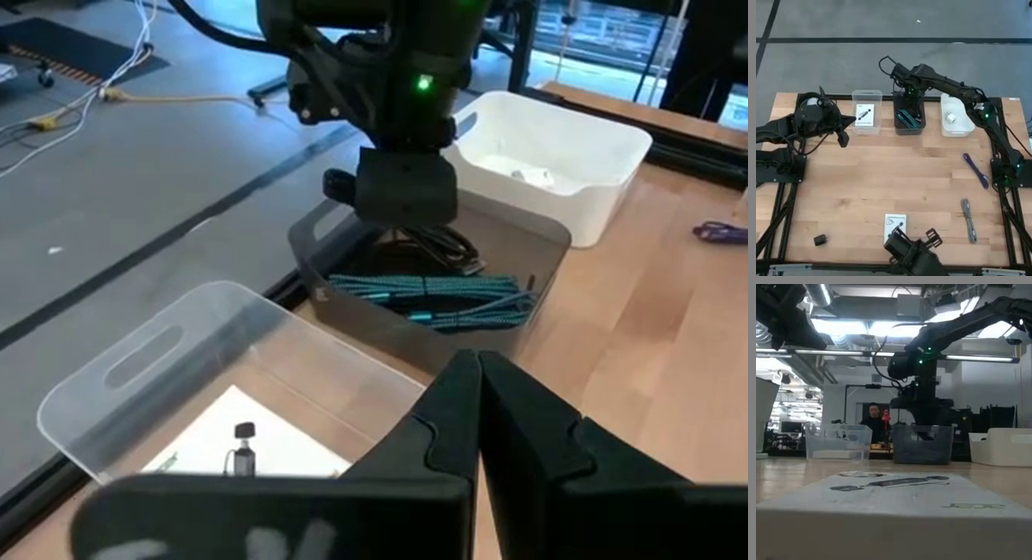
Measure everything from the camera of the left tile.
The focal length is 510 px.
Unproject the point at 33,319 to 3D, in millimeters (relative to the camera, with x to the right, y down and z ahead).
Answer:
(-1077, 127, 1680)

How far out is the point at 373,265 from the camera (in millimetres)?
472

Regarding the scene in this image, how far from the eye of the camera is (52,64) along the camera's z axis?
10.560 feet

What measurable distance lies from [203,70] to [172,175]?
1184 millimetres

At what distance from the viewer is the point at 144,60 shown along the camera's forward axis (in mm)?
3307

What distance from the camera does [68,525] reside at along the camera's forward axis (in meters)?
0.319

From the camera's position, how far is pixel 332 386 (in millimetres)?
386

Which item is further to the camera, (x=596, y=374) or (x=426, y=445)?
(x=596, y=374)

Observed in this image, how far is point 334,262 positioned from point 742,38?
2.602ft

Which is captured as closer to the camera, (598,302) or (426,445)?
(426,445)

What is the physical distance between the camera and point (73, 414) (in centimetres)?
30.7

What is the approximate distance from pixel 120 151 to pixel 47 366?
1.275 metres

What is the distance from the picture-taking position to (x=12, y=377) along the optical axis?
4.957ft

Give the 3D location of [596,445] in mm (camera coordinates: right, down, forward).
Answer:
(29, 21, 63)

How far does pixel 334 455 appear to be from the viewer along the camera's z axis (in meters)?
0.324

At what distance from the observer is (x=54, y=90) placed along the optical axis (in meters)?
2.958

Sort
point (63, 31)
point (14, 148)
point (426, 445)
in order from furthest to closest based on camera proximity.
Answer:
point (63, 31) > point (14, 148) > point (426, 445)

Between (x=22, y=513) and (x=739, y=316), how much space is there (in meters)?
0.559

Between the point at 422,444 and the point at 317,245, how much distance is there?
14.75 inches

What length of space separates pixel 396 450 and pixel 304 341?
0.946 feet

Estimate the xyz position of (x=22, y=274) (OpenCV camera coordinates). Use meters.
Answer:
(-1.215, -0.018, 1.842)

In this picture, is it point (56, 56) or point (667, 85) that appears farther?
point (56, 56)

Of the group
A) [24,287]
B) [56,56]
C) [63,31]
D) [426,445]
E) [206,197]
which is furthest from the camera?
[63,31]
